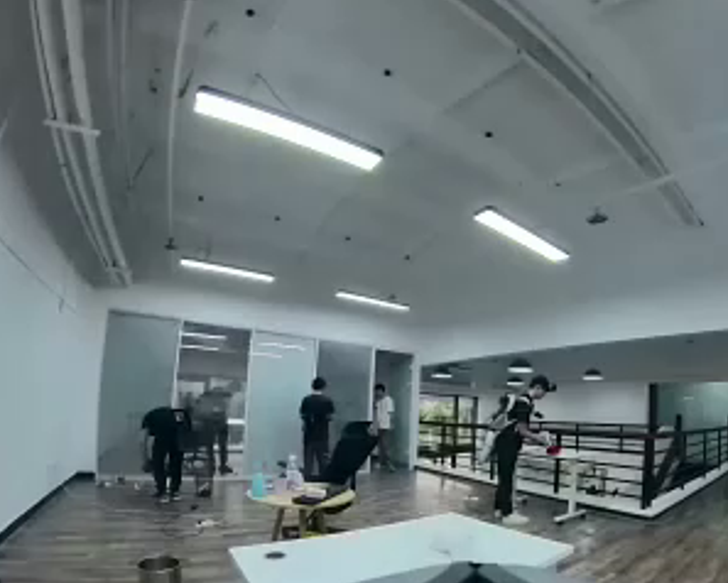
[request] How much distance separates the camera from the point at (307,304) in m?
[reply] It's roughly 6.41 m from the lens.
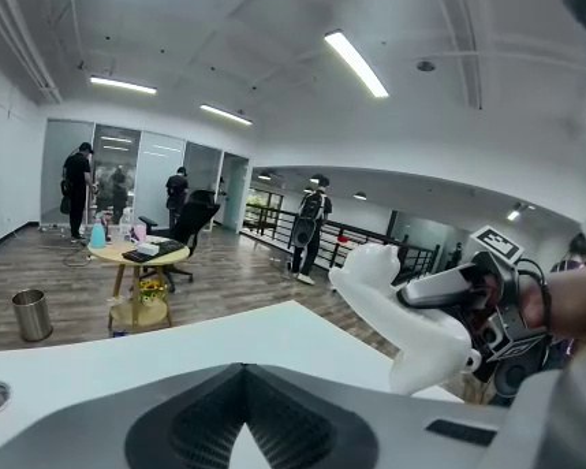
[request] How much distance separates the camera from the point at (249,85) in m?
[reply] It's roughly 4.24 m from the lens.
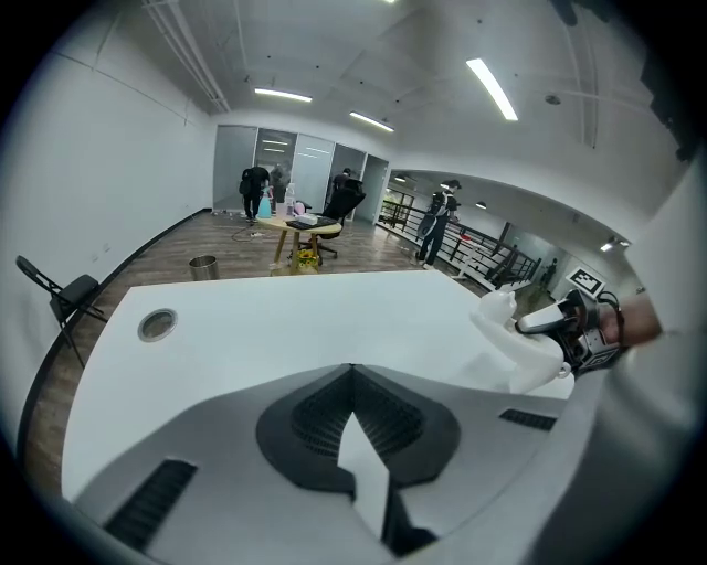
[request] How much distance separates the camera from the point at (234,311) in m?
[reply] It's roughly 0.23 m from the lens.
